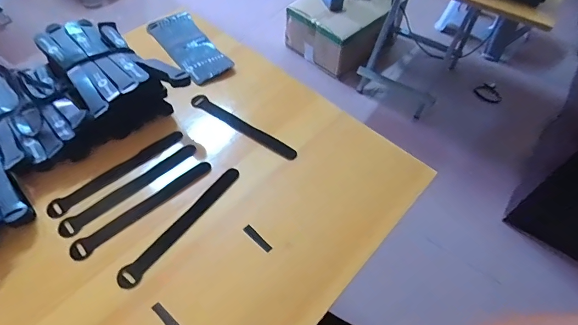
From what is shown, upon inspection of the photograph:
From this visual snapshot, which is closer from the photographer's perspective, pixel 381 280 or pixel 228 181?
pixel 228 181

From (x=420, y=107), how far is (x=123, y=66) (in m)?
1.039

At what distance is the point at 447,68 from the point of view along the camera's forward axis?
1.428 m

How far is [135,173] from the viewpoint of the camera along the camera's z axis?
51.4cm

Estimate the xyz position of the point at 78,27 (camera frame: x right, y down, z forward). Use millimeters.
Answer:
(-335, -215, 570)

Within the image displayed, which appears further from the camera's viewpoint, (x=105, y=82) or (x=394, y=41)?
(x=394, y=41)

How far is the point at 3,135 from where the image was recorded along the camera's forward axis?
1.581ft

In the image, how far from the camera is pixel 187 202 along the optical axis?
0.482 metres

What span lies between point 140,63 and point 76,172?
177mm

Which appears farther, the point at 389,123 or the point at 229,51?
the point at 389,123

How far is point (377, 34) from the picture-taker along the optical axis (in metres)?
1.248

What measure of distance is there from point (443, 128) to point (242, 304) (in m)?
1.103

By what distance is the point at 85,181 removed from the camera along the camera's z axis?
1.627ft

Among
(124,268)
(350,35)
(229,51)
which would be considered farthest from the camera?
(350,35)

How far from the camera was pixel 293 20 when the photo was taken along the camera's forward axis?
4.523 ft

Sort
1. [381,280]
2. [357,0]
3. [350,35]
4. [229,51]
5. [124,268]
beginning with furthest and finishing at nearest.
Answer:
[357,0]
[350,35]
[381,280]
[229,51]
[124,268]

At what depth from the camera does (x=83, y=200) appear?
18.53 inches

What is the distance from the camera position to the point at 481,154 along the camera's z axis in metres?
1.292

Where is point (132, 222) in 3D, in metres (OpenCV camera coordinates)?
(-0.200, 0.077, 0.464)

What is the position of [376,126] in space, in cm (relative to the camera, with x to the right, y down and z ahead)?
(34.3, -14.2, 142.6)

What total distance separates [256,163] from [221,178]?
0.057 m

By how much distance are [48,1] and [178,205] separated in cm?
178.1

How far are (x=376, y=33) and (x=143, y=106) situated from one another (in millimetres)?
946
